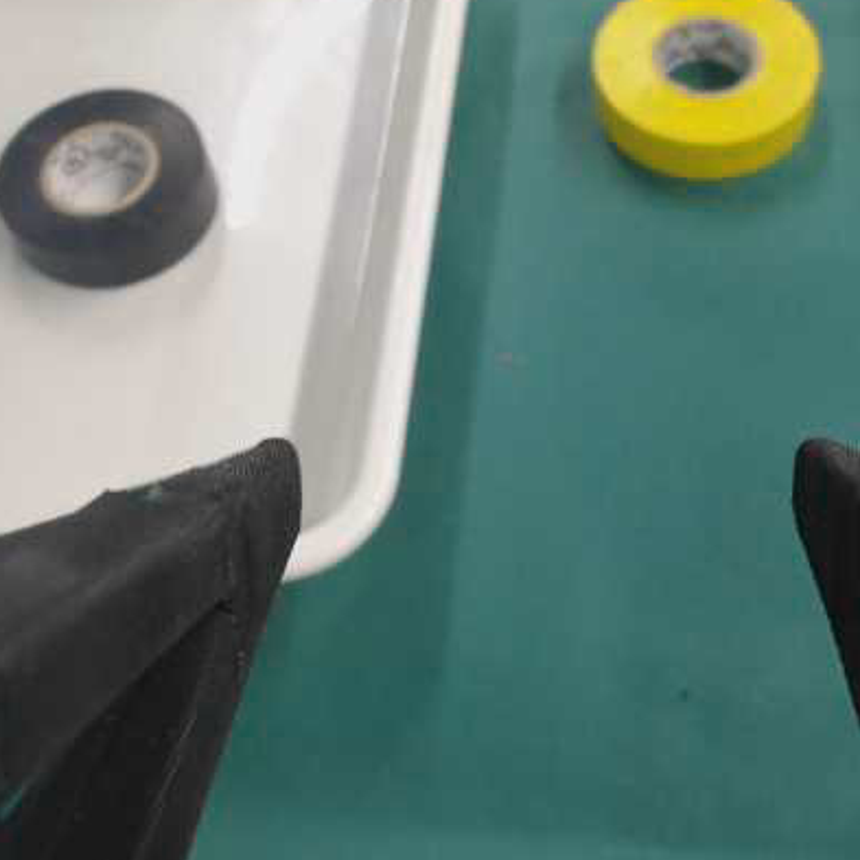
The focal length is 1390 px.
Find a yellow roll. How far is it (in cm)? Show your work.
Location: (705, 132)
Opposite edges: (596, 77), (819, 77)
Size in the image = 819 - 596 = 223 px
Actual size ≈ 7.3 cm
Distance = focal length × actual size / size in the image = 1390 × 7.3 / 223 = 45.5 cm
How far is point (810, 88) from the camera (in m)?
0.45
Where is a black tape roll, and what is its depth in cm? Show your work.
Location: (101, 187)
Opposite edges: (16, 234), (200, 142)
Size in the image = √((200 - 16)² + (234 - 142)²) = 206 px
Actual size ≈ 6.4 cm
Distance = focal length × actual size / size in the image = 1390 × 6.4 / 206 = 43.2 cm
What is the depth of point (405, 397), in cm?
37.6
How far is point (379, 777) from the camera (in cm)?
36.5
